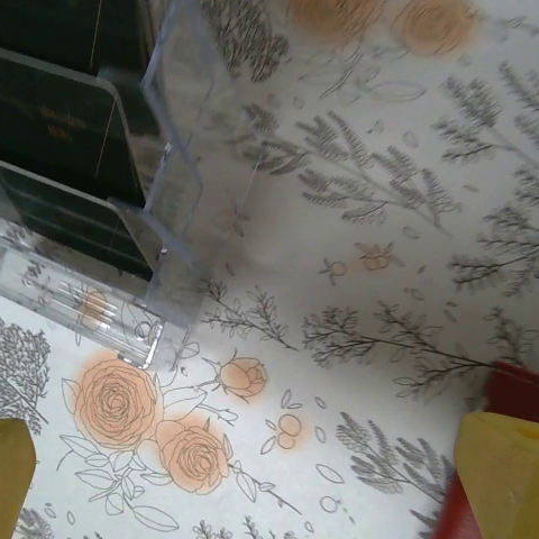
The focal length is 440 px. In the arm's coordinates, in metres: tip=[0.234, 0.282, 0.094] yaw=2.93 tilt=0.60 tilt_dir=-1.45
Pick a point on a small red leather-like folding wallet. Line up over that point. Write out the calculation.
Small red leather-like folding wallet: at (517, 392)
Where the gripper would land: (287, 384)
Error right in the picture ~ 0.078 m
Error up in the picture ~ 0.000 m
Picture right, in the arm's axes = (cos(yaw), sin(yaw)) = (cos(2.93), sin(2.93)) = (-0.978, 0.210)
Picture up, in the arm's axes = (-sin(yaw), cos(yaw)) = (-0.210, -0.978)
Move = error right * picture right + error up * picture up = 0.078 * (-0.978, 0.210) + 0.000 * (-0.210, -0.978) = (-0.076, 0.016) m
New position = tip + move = (0.234, 0.282) + (-0.076, 0.016) = (0.158, 0.298) m
Distance to move = sqrt((-0.076)**2 + 0.016**2) = 0.078 m
Lined up to begin with (within 0.02 m)? 0.078 >= 0.02, so no
